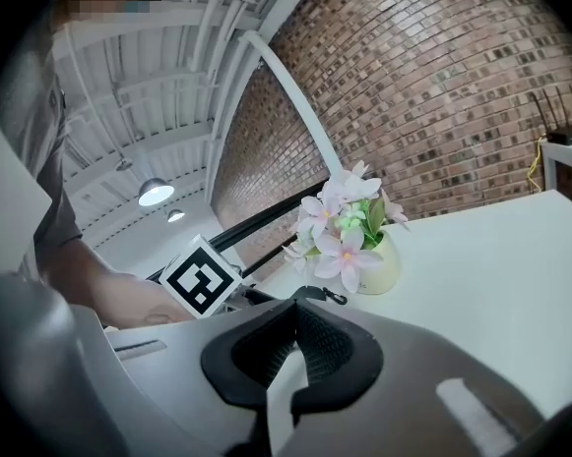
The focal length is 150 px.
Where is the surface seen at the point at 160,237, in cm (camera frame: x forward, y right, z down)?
(413.8, -412.4, 30.2)

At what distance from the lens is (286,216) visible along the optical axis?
1904mm

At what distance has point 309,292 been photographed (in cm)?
23.2

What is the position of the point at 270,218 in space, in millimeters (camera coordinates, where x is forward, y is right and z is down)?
(832, -89, -55)

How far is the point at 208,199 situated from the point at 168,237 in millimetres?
1845

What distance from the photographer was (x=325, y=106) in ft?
2.793

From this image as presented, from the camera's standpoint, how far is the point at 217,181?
3.443 meters

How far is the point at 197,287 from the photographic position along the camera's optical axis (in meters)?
0.135

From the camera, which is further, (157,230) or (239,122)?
(157,230)

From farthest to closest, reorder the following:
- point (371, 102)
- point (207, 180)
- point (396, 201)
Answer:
point (207, 180) → point (396, 201) → point (371, 102)

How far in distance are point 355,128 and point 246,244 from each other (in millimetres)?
3705

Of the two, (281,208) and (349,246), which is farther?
(281,208)

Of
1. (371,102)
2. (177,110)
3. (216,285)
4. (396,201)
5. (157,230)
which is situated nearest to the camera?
(216,285)

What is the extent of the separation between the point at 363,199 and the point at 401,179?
874 mm

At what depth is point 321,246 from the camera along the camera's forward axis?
0.155m

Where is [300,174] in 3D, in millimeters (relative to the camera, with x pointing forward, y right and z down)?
(1363, 138, -518)

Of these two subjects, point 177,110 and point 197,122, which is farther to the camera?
point 197,122

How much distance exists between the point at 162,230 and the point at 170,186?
3698 mm

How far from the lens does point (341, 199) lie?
0.164 meters

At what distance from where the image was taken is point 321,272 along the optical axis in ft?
0.500

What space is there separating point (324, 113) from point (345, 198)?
3.571ft

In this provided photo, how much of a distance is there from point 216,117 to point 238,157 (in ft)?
2.215

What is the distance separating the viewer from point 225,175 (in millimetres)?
2826
